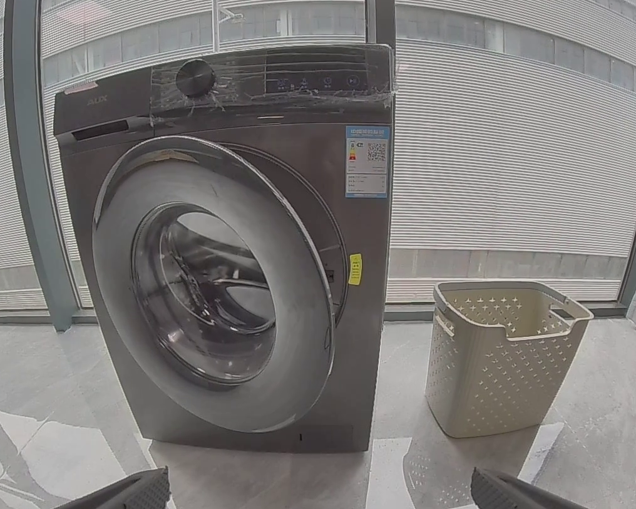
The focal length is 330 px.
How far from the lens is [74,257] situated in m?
1.360

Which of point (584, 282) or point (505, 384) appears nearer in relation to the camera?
point (505, 384)

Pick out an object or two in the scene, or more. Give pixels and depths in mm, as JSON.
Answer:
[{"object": "laundry basket", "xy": [501, 355], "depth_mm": 636}]

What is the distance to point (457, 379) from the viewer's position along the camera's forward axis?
2.257ft

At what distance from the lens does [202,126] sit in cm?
48.5

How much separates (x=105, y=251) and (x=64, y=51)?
127.4cm

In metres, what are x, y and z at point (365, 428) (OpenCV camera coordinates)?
(0.108, 0.387, 0.658)

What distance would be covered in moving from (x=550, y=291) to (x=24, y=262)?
7.393ft

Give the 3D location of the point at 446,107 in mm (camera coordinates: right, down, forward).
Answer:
(485, -577, 1174)

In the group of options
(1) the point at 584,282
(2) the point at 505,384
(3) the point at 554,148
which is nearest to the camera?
(2) the point at 505,384

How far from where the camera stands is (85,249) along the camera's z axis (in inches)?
21.83

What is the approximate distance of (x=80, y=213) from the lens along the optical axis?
53.3 cm

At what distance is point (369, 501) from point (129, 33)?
1.757 metres

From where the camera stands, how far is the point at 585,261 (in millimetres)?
1376

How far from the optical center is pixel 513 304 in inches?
34.39

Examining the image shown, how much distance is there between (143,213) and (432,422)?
85.6 cm

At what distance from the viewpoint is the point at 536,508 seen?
5.7 cm

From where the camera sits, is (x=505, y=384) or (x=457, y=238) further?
(x=457, y=238)
